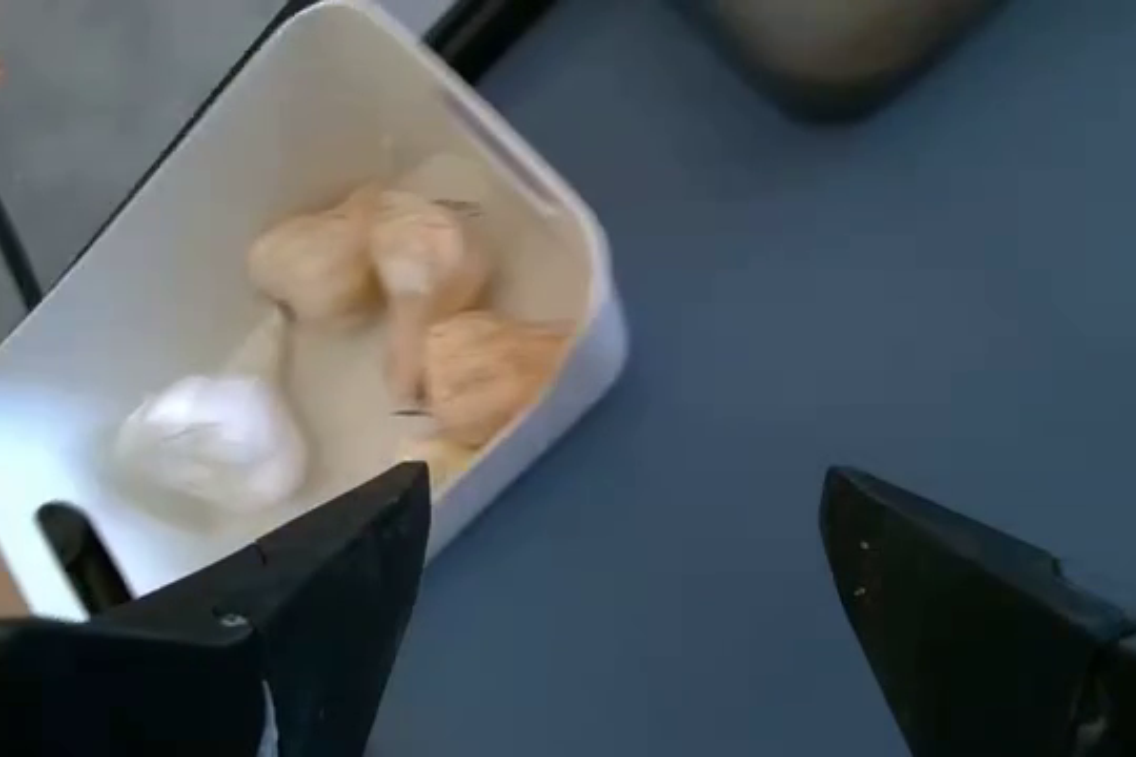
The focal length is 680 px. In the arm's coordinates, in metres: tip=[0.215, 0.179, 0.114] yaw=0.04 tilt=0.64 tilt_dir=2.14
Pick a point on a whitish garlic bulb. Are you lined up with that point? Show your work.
Whitish garlic bulb: pixel (493, 356)
Spot straight below the gripper: (721, 513)
Error right in the image: about -0.063 m
Error up in the image: about 0.049 m
Image right, in the arm's axes = (cos(yaw), sin(yaw)) = (cos(0.04), sin(0.04)) = (0.999, 0.040)
Image up, in the arm's axes = (-sin(yaw), cos(yaw)) = (-0.040, 0.999)
Move = error right * image right + error up * image up = -0.063 * (0.999, 0.040) + 0.049 * (-0.040, 0.999) = (-0.065, 0.046) m
New position = tip + move = (0.215, 0.179) + (-0.065, 0.046) = (0.150, 0.225) m
Length of the move = sqrt((-0.065)^2 + 0.046^2) = 0.080 m
Lined up (within 0.02 m)? 0.080 >= 0.02, so no
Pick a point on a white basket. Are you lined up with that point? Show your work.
White basket: pixel (343, 104)
Spot straight below the gripper: (721, 513)
Error right in the image: about -0.113 m
Error up in the image: about 0.139 m
Image right, in the arm's axes = (cos(yaw), sin(yaw)) = (cos(0.04), sin(0.04)) = (0.999, 0.040)
Image up, in the arm's axes = (-sin(yaw), cos(yaw)) = (-0.040, 0.999)
Move = error right * image right + error up * image up = -0.113 * (0.999, 0.040) + 0.139 * (-0.040, 0.999) = (-0.118, 0.134) m
New position = tip + move = (0.215, 0.179) + (-0.118, 0.134) = (0.097, 0.313) m
Length of the move = sqrt((-0.118)^2 + 0.134^2) = 0.179 m
Lined up (within 0.02 m)? 0.179 >= 0.02, so no
